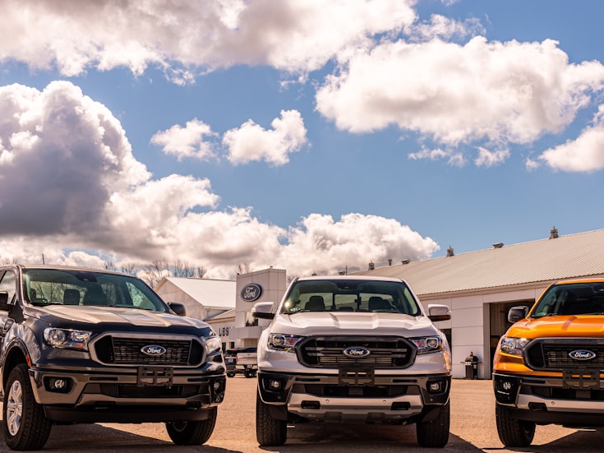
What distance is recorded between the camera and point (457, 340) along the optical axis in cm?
4309

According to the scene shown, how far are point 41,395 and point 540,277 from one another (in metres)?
32.7

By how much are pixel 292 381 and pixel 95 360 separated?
78.7 inches

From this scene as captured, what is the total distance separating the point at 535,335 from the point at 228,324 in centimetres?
6163

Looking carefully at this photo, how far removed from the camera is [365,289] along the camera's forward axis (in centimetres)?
1060

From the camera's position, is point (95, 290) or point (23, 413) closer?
point (23, 413)

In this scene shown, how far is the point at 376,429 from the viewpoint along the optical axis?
1172 centimetres

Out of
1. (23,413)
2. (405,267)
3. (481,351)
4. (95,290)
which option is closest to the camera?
(23,413)

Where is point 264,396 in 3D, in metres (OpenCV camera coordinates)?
(-0.40, 1.81, 9.07)

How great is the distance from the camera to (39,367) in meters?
8.32

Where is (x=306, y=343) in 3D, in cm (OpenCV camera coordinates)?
(5, 124, 900)

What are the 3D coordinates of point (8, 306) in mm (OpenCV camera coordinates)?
(-3192, 870, 9383)

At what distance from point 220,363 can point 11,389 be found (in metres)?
2.14

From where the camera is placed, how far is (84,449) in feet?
29.2

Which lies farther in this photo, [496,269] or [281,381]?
[496,269]

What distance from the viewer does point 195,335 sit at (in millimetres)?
8975

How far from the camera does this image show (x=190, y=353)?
29.1 feet

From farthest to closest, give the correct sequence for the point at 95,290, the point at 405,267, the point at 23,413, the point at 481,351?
the point at 405,267 → the point at 481,351 → the point at 95,290 → the point at 23,413

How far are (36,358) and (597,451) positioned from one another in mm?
6084

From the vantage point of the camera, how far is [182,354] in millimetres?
8820

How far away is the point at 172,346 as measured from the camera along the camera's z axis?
8770mm

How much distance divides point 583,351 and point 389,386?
2100mm
